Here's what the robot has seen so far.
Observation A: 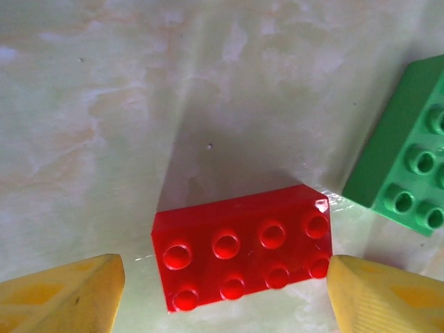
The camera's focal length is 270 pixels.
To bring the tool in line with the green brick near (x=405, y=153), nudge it right.
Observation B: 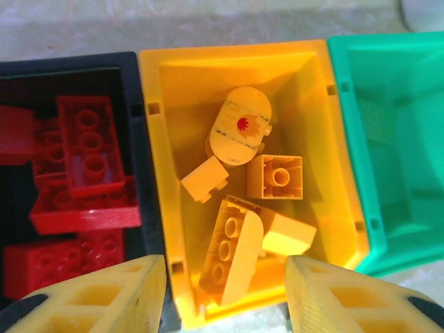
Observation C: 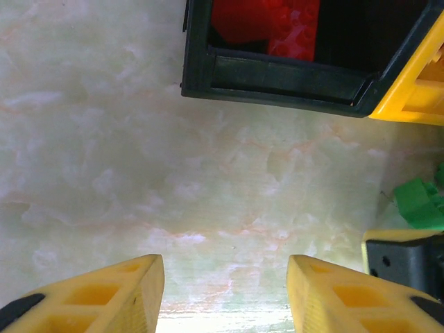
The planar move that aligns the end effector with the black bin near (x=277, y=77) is 27mm right and 43mm up.
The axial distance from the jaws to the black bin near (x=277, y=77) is 83mm.
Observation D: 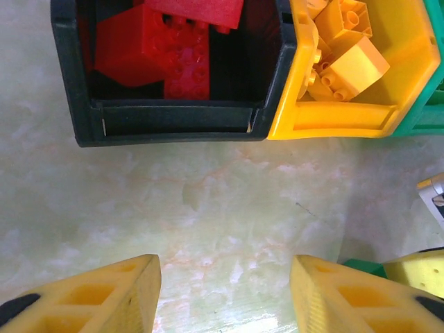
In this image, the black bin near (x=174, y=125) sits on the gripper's left.
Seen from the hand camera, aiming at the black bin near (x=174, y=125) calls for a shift up.
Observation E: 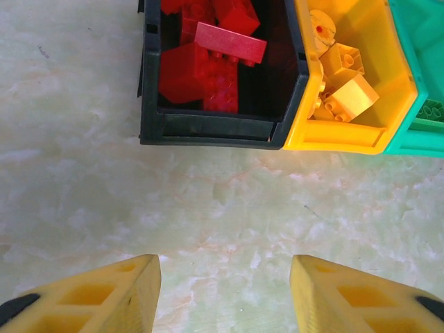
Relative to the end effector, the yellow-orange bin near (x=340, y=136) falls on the right.
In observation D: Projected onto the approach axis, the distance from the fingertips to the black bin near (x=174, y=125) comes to 83mm.
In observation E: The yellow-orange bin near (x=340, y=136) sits 251mm from the camera.
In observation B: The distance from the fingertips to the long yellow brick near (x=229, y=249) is 85mm.
